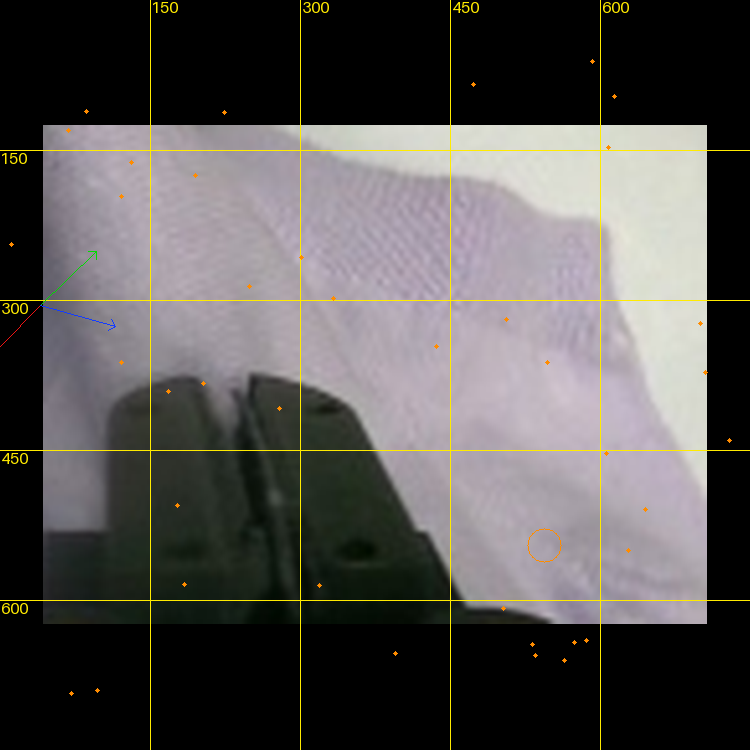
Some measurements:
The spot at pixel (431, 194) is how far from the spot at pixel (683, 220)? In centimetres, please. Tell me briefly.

Straight line: 5.5 cm.

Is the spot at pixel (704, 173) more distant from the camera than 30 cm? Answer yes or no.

no

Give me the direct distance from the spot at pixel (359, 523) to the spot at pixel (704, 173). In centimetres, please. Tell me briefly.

About 12.8 cm apart.

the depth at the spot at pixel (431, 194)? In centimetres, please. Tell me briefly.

About 14.7 cm.

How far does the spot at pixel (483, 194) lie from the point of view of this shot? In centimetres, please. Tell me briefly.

Somewhere near 15.1 cm.

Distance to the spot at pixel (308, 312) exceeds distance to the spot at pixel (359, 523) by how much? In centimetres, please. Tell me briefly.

Just about 3.4 cm.

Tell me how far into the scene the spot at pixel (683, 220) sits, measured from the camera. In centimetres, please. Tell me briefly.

About 18.5 cm from the camera.

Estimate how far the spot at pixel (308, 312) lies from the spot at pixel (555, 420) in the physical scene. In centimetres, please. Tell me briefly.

Just about 4.2 cm.

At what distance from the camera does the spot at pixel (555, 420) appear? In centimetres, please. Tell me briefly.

I'd say 14.3 cm.

